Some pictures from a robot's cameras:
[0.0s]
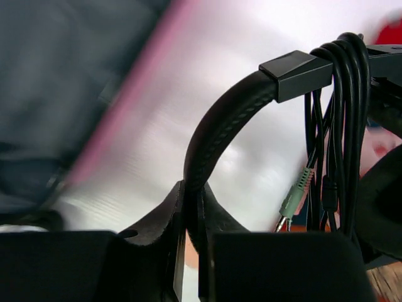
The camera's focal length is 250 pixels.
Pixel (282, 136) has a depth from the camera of 36 centimeters.
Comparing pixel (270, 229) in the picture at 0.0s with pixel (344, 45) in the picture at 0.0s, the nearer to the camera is pixel (344, 45) in the picture at 0.0s.
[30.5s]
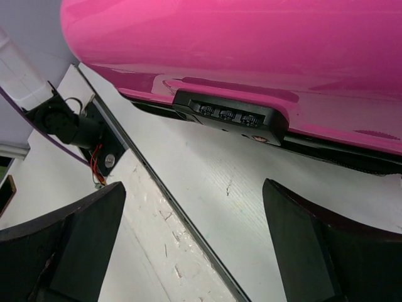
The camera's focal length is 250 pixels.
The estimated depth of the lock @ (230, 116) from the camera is 15 centimeters.
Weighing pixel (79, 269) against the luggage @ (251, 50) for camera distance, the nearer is pixel (79, 269).
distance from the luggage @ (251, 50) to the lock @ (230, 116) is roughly 4 centimeters
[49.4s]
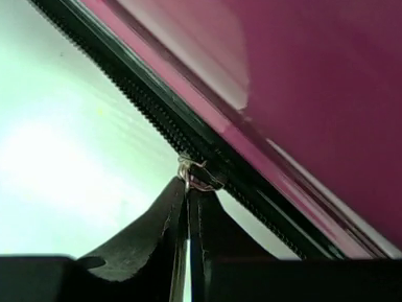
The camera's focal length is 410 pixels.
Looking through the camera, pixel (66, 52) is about 25 centimeters away.
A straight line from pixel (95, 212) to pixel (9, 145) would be 7 centimeters long.
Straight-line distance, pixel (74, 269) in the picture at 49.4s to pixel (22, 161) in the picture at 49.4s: 25 centimeters.
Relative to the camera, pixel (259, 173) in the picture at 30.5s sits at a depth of 32 centimeters.
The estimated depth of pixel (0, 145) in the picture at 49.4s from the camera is 26 centimeters.
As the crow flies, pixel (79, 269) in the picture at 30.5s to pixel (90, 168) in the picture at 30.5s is 48 centimeters.
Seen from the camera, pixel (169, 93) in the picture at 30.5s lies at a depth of 21 centimeters.
